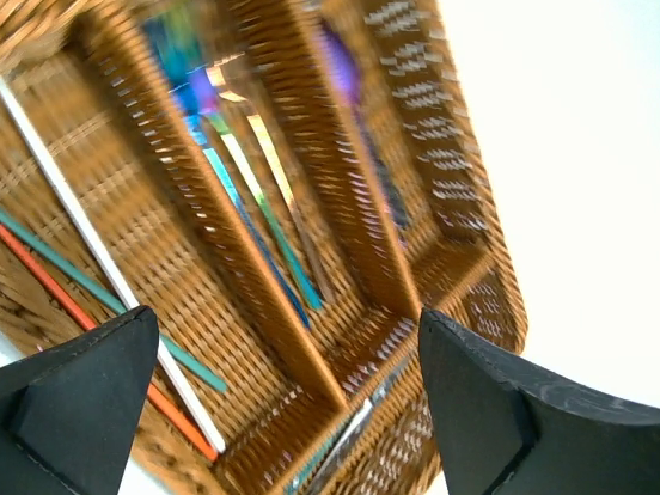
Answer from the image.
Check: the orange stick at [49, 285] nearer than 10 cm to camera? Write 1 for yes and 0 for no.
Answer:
0
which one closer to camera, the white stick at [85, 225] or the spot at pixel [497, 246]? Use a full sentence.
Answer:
Of the two, the white stick at [85, 225] and the spot at pixel [497, 246], the one nearest the camera is the white stick at [85, 225].
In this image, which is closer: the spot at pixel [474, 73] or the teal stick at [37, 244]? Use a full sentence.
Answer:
In the comparison between the spot at pixel [474, 73] and the teal stick at [37, 244], the closer to the camera is the teal stick at [37, 244].
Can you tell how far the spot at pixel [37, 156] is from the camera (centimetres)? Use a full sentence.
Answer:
From where the picture was taken, the spot at pixel [37, 156] is about 21.2 cm away.
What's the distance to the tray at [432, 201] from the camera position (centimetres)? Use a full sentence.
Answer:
From the viewpoint of this photo, the tray at [432, 201] is 39.0 cm away.
